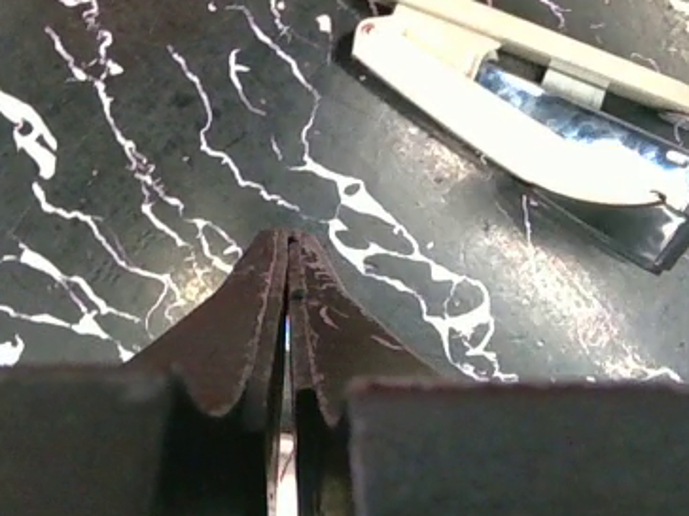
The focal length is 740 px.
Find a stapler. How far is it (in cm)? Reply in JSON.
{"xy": [635, 197], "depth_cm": 27.3}
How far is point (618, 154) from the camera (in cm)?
28.4
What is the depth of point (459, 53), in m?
0.264
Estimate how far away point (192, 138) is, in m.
0.289
